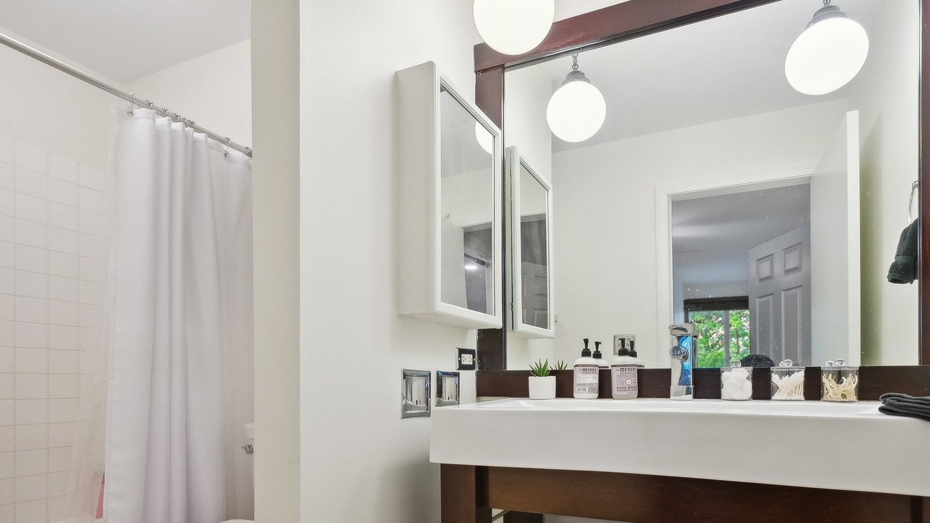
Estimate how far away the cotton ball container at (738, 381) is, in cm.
129.0
